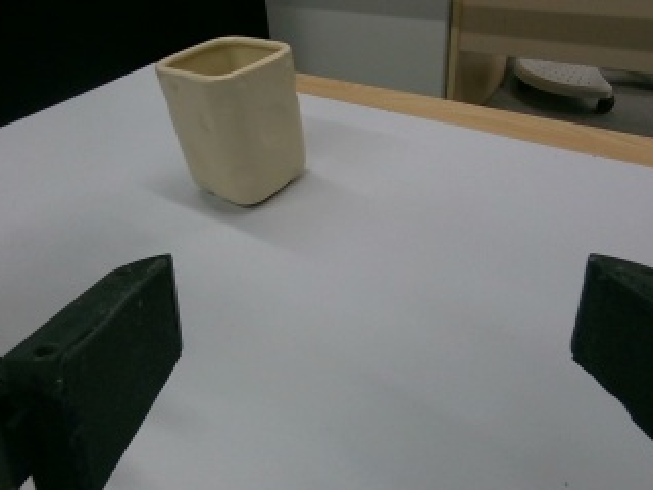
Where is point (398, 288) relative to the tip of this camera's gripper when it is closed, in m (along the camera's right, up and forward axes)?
(0.034, -0.021, 0.164)

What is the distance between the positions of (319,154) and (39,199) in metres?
0.255

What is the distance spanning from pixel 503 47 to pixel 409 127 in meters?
1.168

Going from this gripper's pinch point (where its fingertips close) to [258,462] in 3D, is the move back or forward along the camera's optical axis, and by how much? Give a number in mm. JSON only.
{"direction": "forward", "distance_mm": 92}

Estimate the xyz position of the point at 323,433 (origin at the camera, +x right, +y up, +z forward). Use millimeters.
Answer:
(-1, -90, 210)

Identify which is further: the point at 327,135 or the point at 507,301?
the point at 327,135

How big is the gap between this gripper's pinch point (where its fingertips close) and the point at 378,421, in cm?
12.8

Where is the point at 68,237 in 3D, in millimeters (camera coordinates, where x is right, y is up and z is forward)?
(-204, 6, 353)

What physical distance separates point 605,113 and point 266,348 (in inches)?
74.65

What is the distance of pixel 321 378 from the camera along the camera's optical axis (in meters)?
0.233

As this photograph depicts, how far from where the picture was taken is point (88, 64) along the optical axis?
1045mm

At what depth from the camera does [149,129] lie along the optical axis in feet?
1.621

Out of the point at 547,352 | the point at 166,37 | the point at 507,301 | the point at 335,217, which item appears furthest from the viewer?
the point at 166,37

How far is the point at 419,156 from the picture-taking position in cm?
39.3

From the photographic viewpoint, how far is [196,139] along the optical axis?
33.2 cm

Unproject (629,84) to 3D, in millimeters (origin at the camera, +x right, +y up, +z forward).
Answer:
(1281, 677, 1832)

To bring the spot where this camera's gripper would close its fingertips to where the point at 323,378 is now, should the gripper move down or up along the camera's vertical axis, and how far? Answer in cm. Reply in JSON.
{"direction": "down", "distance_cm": 6.4}

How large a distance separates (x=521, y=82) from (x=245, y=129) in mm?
1989

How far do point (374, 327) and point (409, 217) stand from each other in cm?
10.6

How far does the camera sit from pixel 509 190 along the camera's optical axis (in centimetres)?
34.1

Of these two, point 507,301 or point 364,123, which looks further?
point 364,123

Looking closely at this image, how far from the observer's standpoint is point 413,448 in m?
0.201

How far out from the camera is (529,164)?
366 mm

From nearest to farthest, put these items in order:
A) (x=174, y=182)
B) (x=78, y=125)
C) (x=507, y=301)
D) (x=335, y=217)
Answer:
(x=507, y=301)
(x=335, y=217)
(x=174, y=182)
(x=78, y=125)

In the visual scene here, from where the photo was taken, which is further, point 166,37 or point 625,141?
point 166,37

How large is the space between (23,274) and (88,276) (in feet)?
0.172

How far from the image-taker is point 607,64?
1.226 meters
